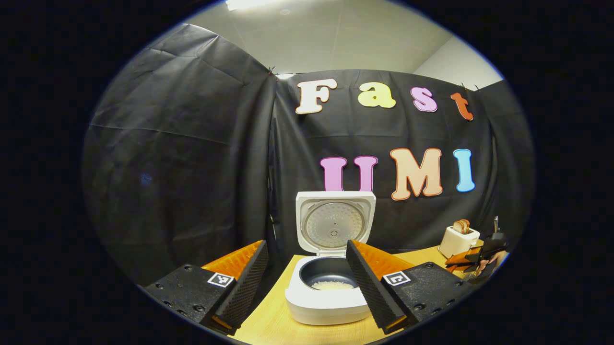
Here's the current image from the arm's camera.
So how far away from us is the spot at column 257, row 101 in this picture? Use a full sentence.

Measured from the camera, the spot at column 257, row 101 is 77.4 centimetres away.

I want to know how far the spot at column 351, row 210 is from the camera. Use a full sentence.

The spot at column 351, row 210 has a depth from the camera of 42.7 centimetres.

In the actual world, the spot at column 330, row 143 is how far from the spot at column 235, row 150? Use a full sentence.

The actual distance between the spot at column 330, row 143 and the spot at column 235, row 150 is close to 49.9 centimetres.

What's the distance between the spot at column 229, row 270 and the spot at column 195, row 155? Use a full sentence.

The vector from the spot at column 229, row 270 to the spot at column 195, row 155 has a length of 48.2 centimetres.

Work out whether the spot at column 235, row 150 or the spot at column 381, row 210 is the more distant one. Use a full sentence.

Of the spot at column 235, row 150 and the spot at column 381, row 210, the one farther from the camera is the spot at column 381, row 210.

